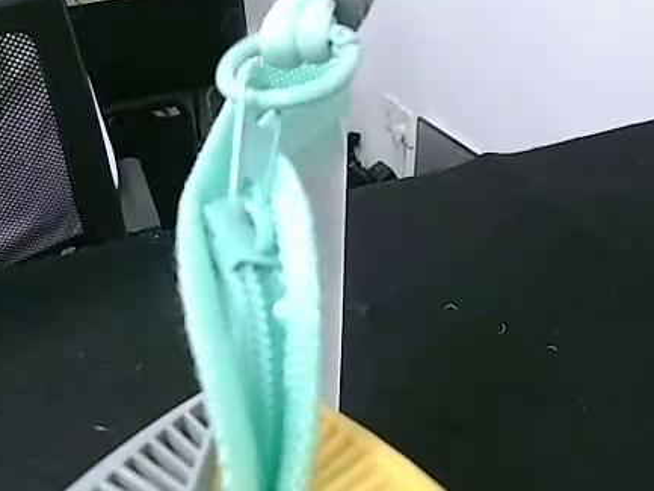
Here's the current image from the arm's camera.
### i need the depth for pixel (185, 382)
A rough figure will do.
I'd say 338 millimetres.

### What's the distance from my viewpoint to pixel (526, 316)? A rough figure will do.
366 millimetres.

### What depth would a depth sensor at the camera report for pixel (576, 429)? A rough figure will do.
It's roughly 309 millimetres from the lens.

